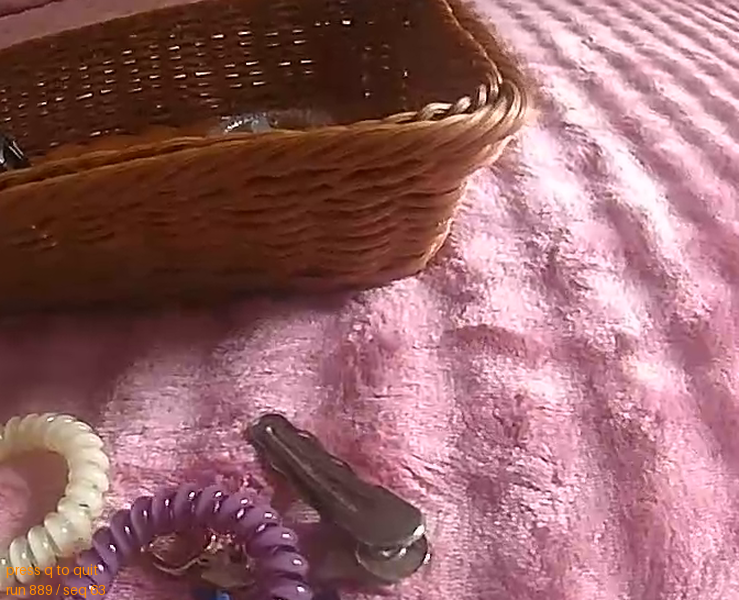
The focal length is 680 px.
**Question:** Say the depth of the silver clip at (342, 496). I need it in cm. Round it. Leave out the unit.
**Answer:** 14

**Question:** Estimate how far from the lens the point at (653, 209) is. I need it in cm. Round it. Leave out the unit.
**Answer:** 24

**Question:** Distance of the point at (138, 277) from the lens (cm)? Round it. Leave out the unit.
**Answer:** 19

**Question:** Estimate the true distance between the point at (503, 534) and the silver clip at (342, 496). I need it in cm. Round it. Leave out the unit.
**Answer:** 4

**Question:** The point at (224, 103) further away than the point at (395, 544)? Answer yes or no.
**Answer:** Yes

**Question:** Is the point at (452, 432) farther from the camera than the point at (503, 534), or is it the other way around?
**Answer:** point at (452, 432)

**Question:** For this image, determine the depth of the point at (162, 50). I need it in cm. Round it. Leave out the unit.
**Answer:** 30

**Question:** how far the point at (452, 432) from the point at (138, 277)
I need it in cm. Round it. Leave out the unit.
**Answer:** 10

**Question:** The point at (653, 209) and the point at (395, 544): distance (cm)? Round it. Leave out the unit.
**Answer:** 17

